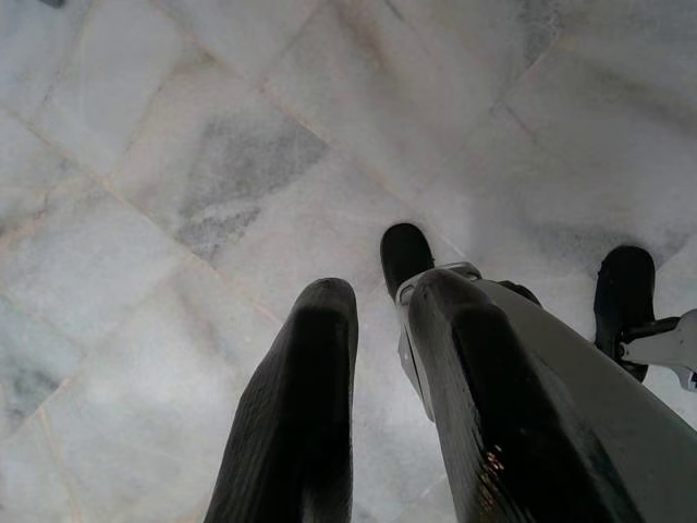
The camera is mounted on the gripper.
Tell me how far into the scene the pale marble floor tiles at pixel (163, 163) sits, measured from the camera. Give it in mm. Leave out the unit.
662
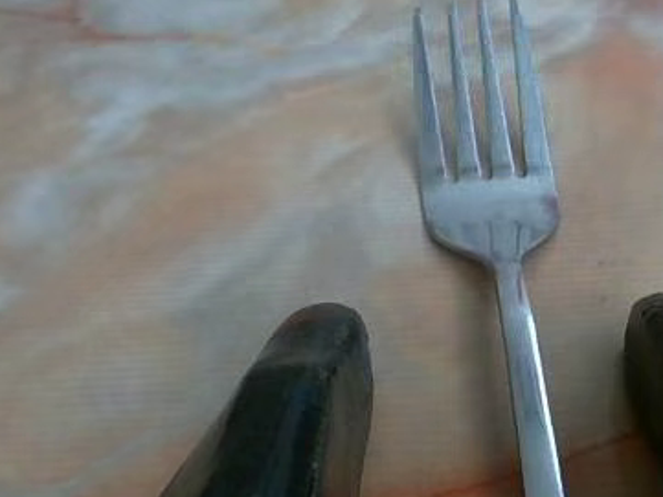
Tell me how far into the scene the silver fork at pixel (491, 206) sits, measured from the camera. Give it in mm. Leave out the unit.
126
